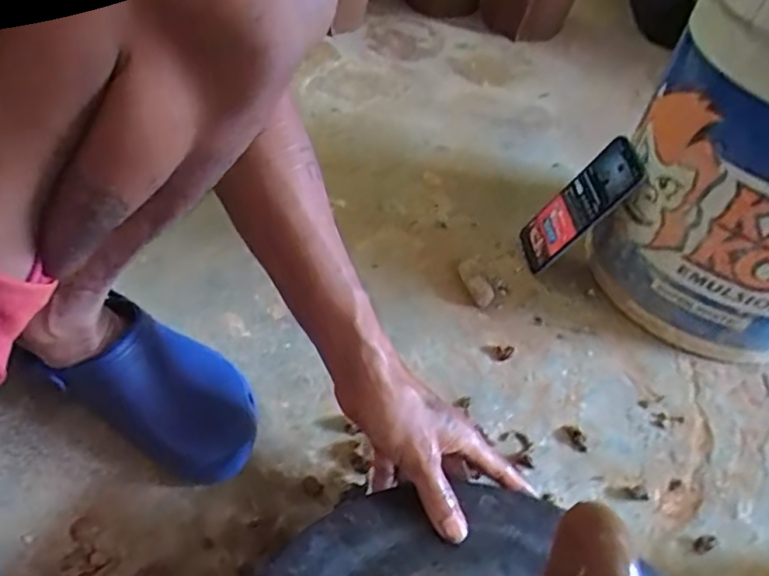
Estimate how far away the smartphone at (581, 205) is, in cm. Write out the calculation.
Opposite edges: (524, 259), (636, 151)
Actual size parallel to the image plane ≈ 17.6 cm
Apparent size = √((636 − 524)² + (259 − 151)²) = 156 px
Focal length ≈ 600 px
Depth = focal length × actual size ÷ apparent size = 600 × 17.6 ÷ 156 = 67.7 cm
